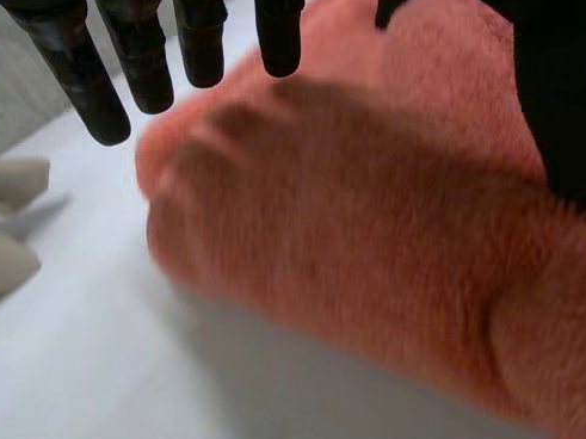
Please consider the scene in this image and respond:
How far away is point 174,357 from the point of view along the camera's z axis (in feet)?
0.544

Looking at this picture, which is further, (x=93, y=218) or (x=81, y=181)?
(x=81, y=181)

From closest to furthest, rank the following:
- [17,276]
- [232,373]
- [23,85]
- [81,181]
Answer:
[232,373] < [17,276] < [81,181] < [23,85]

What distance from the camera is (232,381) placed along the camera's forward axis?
0.148 meters

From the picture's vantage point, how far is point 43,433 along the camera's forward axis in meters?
0.162

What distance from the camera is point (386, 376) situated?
129mm

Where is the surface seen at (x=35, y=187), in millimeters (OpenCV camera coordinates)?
(-162, -20, 294)

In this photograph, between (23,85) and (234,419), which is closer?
(234,419)

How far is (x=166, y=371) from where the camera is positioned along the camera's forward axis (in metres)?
0.162

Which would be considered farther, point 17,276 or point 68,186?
point 68,186

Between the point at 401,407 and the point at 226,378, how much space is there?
0.058 metres

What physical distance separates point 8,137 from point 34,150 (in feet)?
0.348

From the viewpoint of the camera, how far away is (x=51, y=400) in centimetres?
17.4

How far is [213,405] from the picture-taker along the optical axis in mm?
144

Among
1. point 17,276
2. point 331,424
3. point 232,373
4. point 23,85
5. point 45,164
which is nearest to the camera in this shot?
point 331,424

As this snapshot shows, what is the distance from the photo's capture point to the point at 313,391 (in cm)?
13.5

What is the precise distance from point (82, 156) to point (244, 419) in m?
0.325

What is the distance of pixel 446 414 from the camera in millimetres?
115

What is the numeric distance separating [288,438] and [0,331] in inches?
7.02

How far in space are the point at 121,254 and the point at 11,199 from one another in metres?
0.099

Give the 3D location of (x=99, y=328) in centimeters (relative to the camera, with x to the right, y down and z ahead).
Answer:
(-8.3, 4.7, 19.7)

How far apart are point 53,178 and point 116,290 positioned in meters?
0.219

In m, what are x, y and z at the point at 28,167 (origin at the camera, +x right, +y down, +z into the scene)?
(-0.161, -0.031, 0.286)
